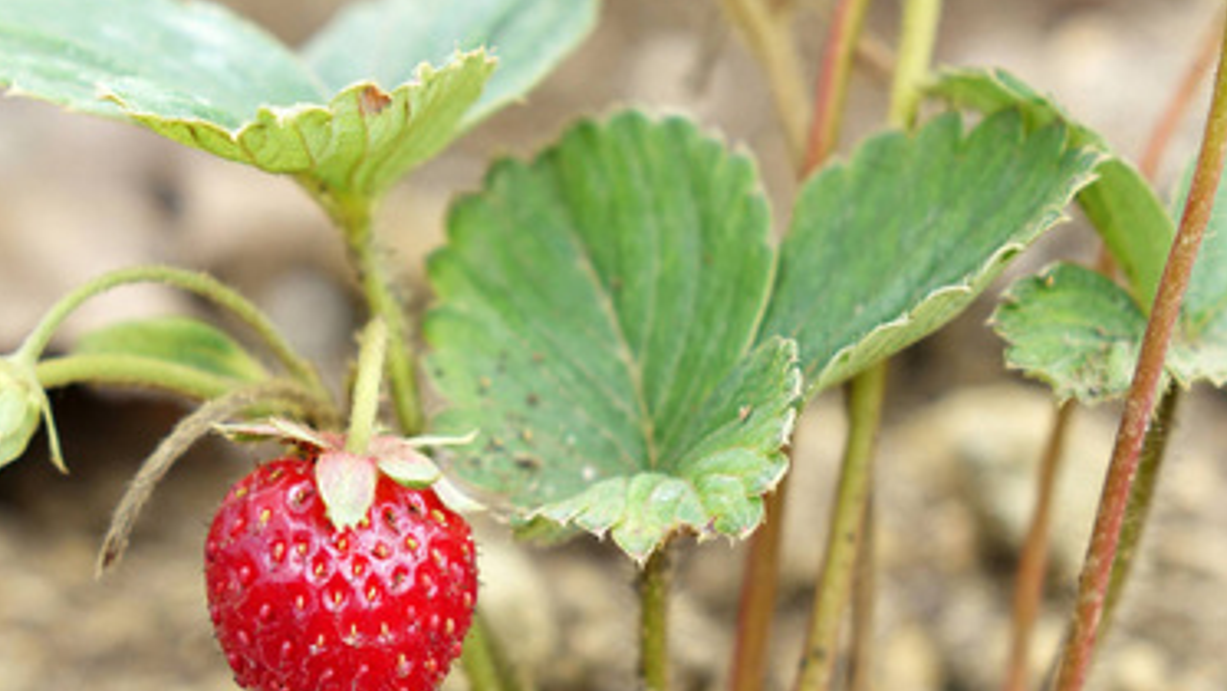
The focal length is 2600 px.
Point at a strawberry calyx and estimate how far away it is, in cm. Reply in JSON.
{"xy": [360, 465], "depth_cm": 22.2}
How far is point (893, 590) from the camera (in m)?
0.371
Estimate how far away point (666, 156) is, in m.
0.267
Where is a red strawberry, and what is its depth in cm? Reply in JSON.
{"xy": [340, 590], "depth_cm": 22.1}
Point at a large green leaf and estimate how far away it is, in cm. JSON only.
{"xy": [245, 67], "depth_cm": 25.7}
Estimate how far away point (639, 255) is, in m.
0.265
